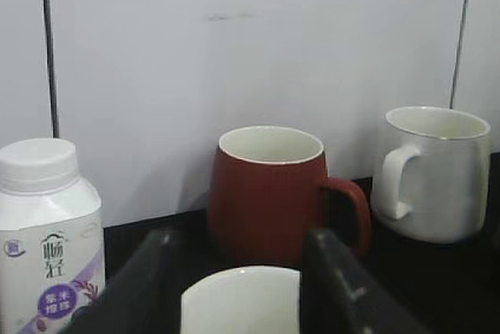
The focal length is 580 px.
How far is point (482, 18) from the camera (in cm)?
60.0
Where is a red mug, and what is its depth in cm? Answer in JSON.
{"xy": [269, 182], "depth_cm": 39.9}
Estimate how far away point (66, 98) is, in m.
0.429
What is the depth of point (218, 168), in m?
0.422
